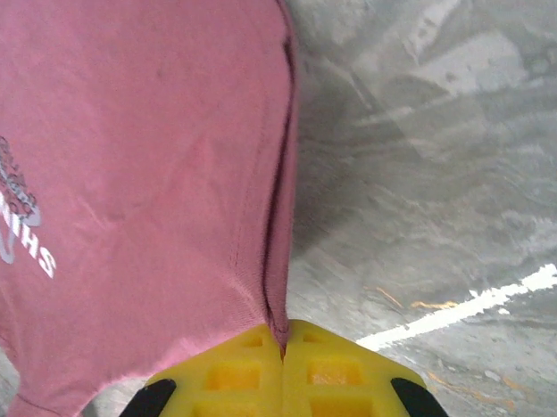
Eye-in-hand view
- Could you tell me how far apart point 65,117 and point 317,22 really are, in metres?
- 0.217 m
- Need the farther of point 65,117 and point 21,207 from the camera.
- Point 21,207
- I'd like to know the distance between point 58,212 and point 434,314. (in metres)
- 0.310 m
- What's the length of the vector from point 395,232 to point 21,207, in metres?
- 0.366 m
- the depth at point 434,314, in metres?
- 0.156 m
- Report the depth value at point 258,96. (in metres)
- 0.171 m
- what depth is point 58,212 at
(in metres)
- 0.308 m
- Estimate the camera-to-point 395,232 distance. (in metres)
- 0.155 m
